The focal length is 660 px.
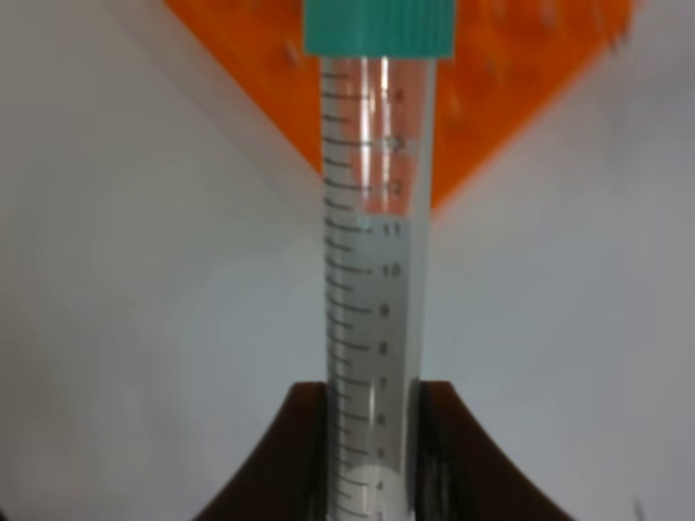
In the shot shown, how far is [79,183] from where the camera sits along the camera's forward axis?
32.7cm

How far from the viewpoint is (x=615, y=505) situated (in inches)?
12.40

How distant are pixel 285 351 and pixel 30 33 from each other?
0.203m

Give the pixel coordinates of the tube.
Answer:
(376, 261)

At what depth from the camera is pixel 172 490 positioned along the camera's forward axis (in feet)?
1.013

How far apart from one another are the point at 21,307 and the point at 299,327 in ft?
0.435

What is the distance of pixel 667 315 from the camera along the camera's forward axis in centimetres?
33.1

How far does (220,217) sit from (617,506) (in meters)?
0.235

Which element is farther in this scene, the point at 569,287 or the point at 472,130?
the point at 569,287

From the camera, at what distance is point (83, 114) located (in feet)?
1.085

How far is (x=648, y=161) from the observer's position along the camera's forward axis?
1.118ft

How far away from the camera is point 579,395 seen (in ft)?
1.058

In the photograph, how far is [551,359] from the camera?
32.4 centimetres

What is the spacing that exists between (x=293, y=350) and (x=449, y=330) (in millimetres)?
76

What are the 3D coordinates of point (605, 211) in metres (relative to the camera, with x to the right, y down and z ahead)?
(0.129, -0.025, 0.337)

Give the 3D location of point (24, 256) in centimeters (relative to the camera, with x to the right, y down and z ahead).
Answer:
(-15.7, -0.2, 32.2)

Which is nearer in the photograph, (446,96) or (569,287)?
(446,96)
